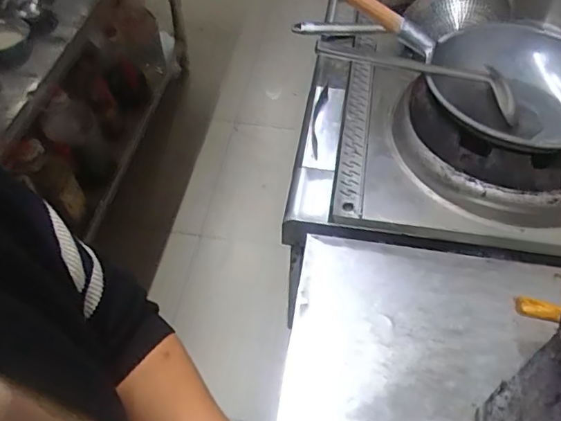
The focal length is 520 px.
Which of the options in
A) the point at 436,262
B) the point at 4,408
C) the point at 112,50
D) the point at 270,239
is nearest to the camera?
the point at 4,408

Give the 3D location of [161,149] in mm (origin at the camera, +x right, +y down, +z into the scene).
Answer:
(-480, -244, 2105)

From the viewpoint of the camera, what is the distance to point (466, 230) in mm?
923

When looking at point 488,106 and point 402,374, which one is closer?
point 402,374

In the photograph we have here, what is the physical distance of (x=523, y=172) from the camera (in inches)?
35.75

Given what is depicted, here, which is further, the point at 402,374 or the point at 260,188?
the point at 260,188

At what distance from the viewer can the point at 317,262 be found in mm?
856

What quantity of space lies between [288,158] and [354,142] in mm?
879

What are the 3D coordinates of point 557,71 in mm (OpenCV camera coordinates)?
(553, -276, 1039)

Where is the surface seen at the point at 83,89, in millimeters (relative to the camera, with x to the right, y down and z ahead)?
(-709, -434, 1876)

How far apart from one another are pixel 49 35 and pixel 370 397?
1.11 metres

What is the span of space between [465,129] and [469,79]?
0.15 m

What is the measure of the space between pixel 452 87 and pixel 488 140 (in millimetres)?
166

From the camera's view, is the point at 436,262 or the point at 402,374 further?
the point at 436,262

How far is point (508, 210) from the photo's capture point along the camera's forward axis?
37.23 inches

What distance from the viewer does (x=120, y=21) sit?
212.5 cm

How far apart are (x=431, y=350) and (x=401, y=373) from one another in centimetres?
5.9

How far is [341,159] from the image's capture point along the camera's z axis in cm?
105.9

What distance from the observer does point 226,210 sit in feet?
6.30

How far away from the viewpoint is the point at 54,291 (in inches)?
12.25

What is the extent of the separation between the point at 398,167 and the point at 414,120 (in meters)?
0.10

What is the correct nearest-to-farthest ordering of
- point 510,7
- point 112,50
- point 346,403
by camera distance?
point 346,403
point 510,7
point 112,50

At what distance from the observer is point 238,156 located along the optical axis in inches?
81.15
